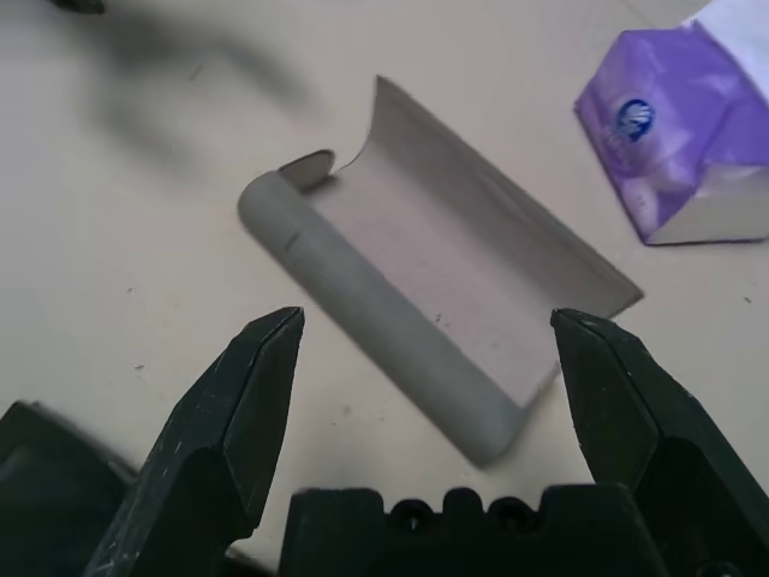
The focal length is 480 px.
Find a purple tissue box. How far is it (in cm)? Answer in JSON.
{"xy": [674, 117], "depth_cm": 25.7}
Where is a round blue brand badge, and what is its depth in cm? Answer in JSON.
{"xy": [633, 120], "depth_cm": 27.4}
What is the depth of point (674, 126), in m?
0.256
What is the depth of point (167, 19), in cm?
29.3
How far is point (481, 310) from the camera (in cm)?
22.9
